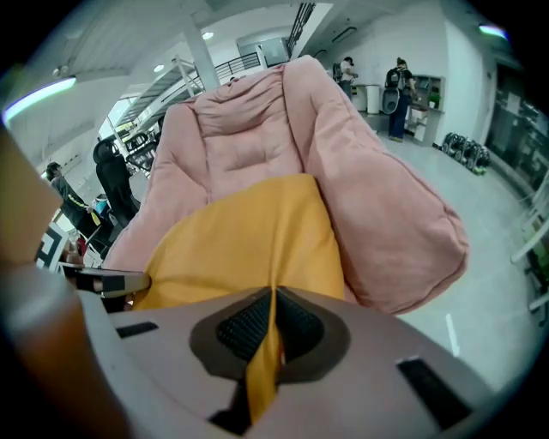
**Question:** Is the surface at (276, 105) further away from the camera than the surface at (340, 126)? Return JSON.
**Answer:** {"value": true}

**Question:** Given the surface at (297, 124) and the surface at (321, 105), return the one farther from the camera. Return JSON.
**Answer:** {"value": "surface at (297, 124)"}

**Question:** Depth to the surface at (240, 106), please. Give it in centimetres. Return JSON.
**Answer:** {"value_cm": 35.7}

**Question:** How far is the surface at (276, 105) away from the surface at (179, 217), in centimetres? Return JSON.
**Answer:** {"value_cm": 47.9}

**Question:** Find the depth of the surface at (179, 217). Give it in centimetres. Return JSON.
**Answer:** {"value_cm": 32.5}

